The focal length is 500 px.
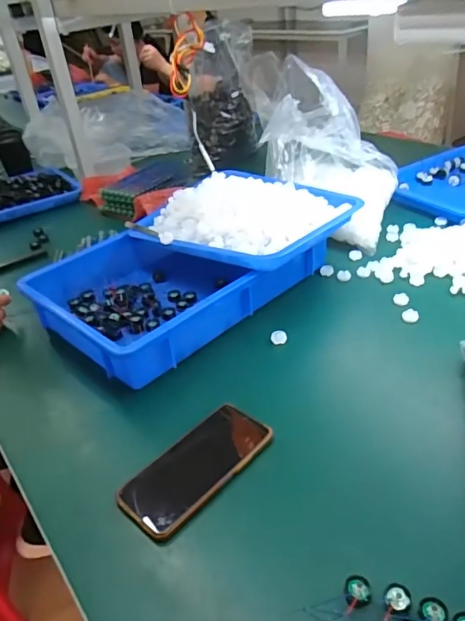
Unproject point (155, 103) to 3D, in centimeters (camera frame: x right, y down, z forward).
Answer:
(-21.0, -56.6, 136.0)

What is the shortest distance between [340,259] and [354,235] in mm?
61

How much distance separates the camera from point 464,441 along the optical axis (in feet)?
1.761

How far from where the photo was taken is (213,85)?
1376mm

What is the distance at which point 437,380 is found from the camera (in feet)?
1.996

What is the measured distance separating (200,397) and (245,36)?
0.934 meters

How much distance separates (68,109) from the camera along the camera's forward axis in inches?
43.92

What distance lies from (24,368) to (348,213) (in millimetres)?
533

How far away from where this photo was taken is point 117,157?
49.45 inches

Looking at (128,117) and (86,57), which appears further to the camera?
(86,57)

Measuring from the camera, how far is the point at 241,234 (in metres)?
0.728

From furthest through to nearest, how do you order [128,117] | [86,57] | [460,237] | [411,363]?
[86,57] > [128,117] > [460,237] > [411,363]

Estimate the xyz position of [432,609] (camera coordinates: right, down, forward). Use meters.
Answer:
(0.152, 0.228, 0.380)

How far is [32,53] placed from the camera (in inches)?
49.94

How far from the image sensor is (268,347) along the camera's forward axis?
0.682 metres

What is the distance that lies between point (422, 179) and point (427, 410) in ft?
2.100

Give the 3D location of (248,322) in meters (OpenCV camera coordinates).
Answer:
(0.023, 0.017, 0.715)

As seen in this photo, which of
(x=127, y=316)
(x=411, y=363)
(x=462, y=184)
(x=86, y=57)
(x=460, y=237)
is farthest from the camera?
(x=86, y=57)

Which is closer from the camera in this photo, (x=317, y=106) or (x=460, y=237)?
(x=460, y=237)

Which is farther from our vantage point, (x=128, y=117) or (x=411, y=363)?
(x=128, y=117)

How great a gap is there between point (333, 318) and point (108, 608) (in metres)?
0.458

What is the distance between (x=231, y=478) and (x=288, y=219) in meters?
0.423

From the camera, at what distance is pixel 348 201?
0.786 meters
